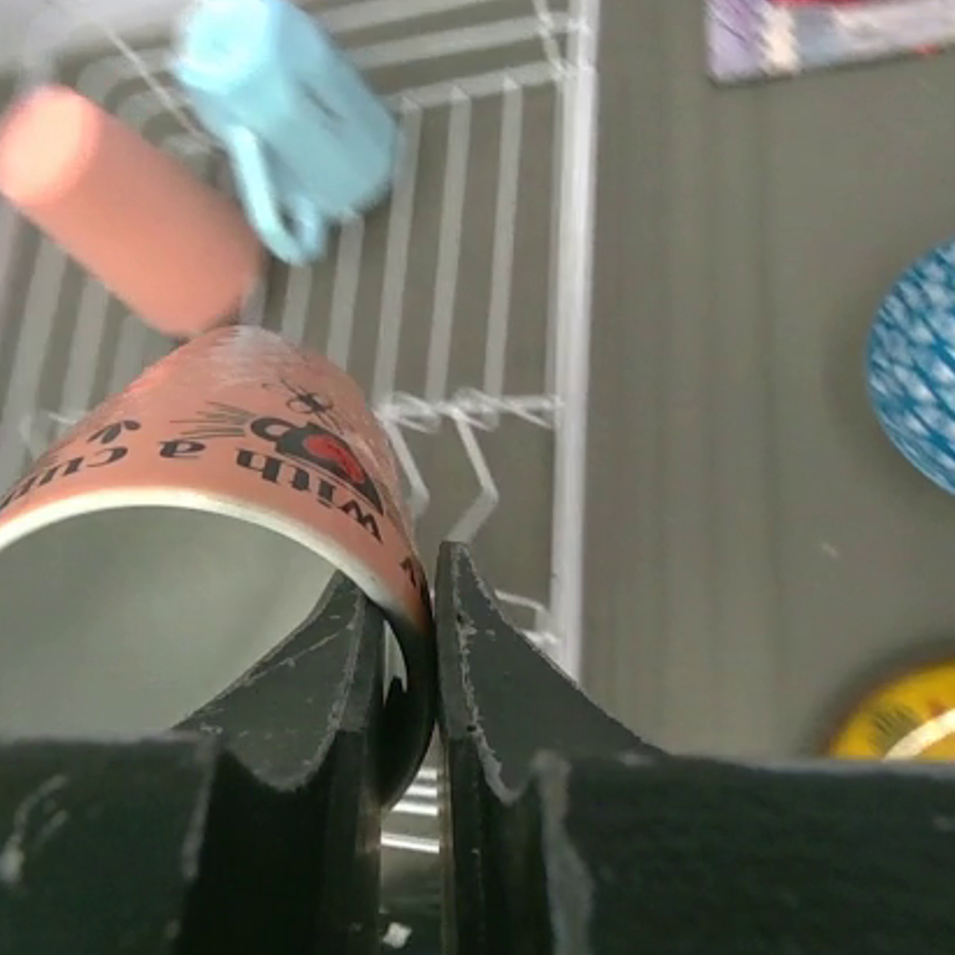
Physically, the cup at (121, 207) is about 5.8 inches in length.
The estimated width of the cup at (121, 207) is 2.7 inches.
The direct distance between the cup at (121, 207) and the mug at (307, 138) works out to 3.8 inches.
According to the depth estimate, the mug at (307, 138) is 17.9 inches from the camera.
